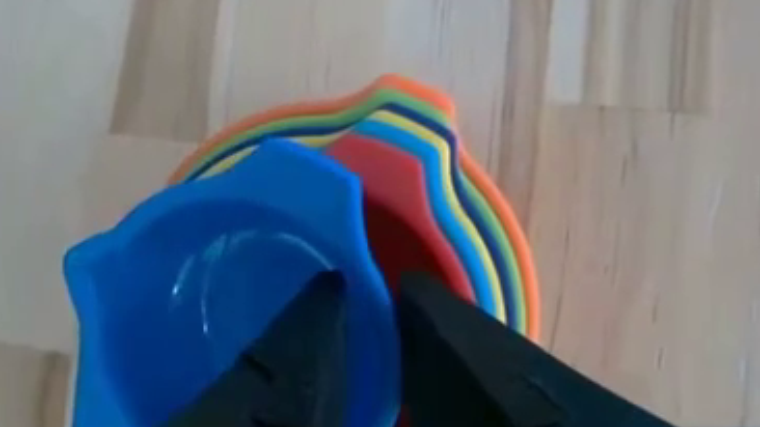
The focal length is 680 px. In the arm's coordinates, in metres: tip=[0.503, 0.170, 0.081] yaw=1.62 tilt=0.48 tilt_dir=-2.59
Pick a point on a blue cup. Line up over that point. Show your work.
Blue cup: at (214, 311)
Spot straight below the gripper: (424, 263)
Error right in the picture ≈ -0.029 m
Error up in the picture ≈ -0.004 m
Picture right, in the arm's axes = (cos(yaw), sin(yaw)) = (cos(1.62), sin(1.62)) = (-0.049, 0.999)
Picture up, in the arm's axes = (-sin(yaw), cos(yaw)) = (-0.999, -0.049)
Move = error right × picture right + error up × picture up = -0.029 × (-0.049, 0.999) + (-0.004) × (-0.999, -0.049) = (0.005, -0.029) m
Target = tip + move = (0.503, 0.170) + (0.005, -0.029) = (0.508, 0.141) m
Length of the move = √(0.005² + (-0.029)²) = 0.029 m
Lined up before moving (within 0.02 m)? 0.029 ≥ 0.02, so no
